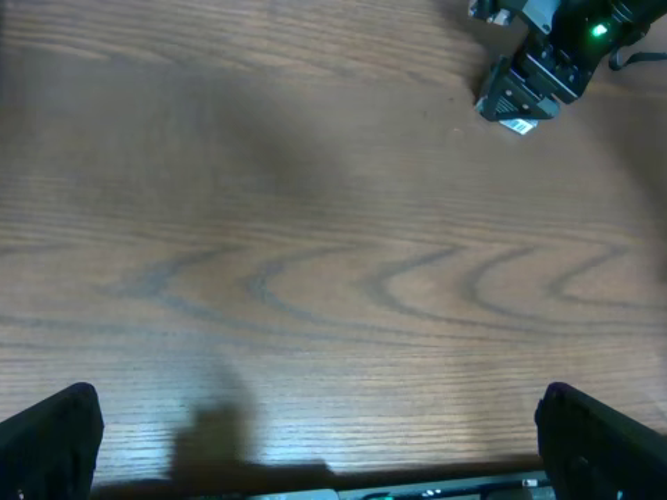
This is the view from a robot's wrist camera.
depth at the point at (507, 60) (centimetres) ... 42.0
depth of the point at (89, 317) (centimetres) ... 36.4
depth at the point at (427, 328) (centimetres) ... 43.2
